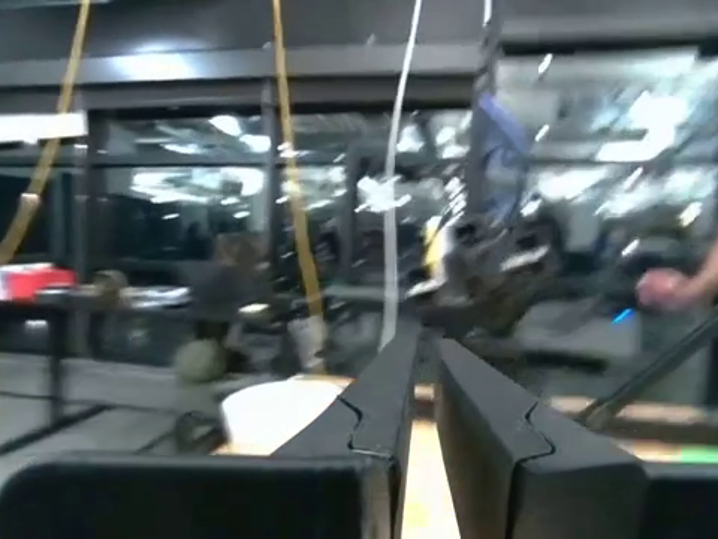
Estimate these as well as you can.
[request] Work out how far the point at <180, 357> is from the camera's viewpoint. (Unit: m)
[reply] 3.68 metres.
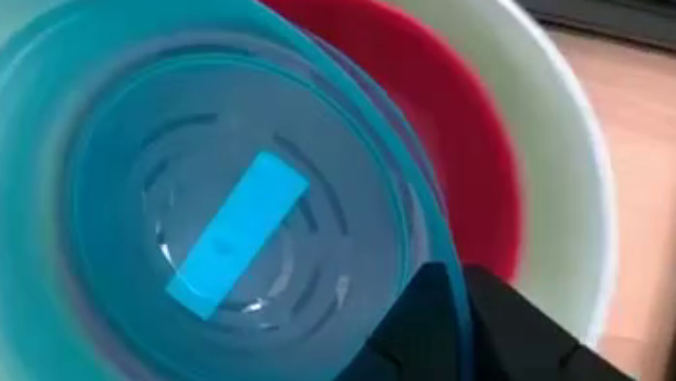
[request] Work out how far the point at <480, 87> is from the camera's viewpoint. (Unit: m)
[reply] 0.18 metres.
